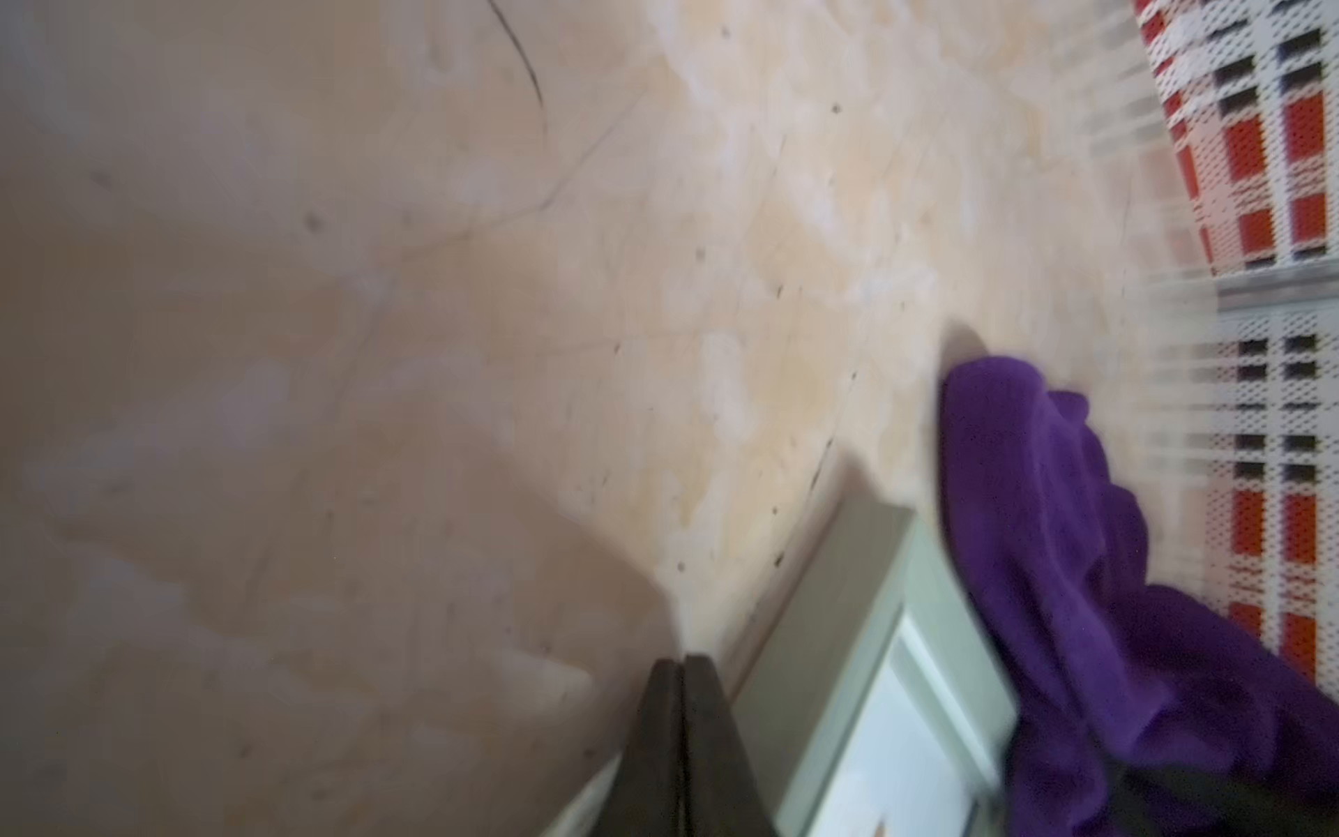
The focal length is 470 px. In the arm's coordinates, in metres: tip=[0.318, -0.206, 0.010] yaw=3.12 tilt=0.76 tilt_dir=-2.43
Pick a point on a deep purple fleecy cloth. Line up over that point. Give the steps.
Deep purple fleecy cloth: pixel (1141, 678)
Going straight down, the gripper lands at: (668, 674)
Offset right in the image ~ 0.136 m
Offset up in the image ~ -0.022 m
Image right, in the arm's axes = (cos(yaw), sin(yaw)) = (cos(3.12), sin(3.12)) = (-1.000, 0.022)
Image up, in the arm's axes = (-sin(yaw), cos(yaw)) = (-0.022, -1.000)
Move = offset right * image right + offset up * image up = 0.136 * (-1.000, 0.022) + (-0.022) * (-0.022, -1.000) = (-0.136, 0.025) m
New position = tip + move = (0.318, -0.206) + (-0.136, 0.025) = (0.182, -0.181) m
Length of the move = sqrt((-0.136)**2 + 0.025**2) = 0.138 m
Lined up before moving (within 0.02 m)? 0.138 >= 0.02, so no
